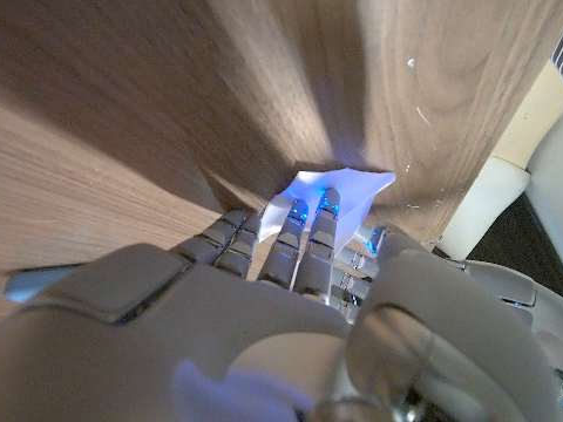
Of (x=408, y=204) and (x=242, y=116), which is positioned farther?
(x=408, y=204)

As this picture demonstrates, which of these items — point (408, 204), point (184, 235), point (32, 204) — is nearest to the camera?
point (32, 204)

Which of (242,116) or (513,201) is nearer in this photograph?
(242,116)

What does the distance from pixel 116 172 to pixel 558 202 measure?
2.036m

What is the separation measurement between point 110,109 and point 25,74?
0.023 metres

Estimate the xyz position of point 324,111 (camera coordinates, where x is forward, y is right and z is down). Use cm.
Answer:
(12.3, 2.0, -4.3)

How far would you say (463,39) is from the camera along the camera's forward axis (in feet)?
0.330

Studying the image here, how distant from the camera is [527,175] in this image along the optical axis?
153.5 cm

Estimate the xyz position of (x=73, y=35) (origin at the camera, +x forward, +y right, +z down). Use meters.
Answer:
(0.081, -0.061, -0.048)

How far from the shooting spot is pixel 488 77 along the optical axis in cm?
12.0

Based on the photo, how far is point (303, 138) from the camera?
138 millimetres

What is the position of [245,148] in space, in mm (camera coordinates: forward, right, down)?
(137, -18, -30)

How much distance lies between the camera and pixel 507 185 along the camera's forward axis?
4.998 feet

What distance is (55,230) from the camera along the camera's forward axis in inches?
7.07

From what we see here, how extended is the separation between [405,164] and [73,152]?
0.187 meters

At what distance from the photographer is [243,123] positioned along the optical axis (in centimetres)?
12.2

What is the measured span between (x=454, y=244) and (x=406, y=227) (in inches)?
67.59

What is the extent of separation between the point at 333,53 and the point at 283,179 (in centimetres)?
8.2

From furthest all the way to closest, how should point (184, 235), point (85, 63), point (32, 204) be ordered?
1. point (184, 235)
2. point (32, 204)
3. point (85, 63)

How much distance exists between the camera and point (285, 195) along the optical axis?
0.551 ft

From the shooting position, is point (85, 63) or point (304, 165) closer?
point (85, 63)

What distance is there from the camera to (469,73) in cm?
11.6

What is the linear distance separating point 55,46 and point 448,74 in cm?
14.6
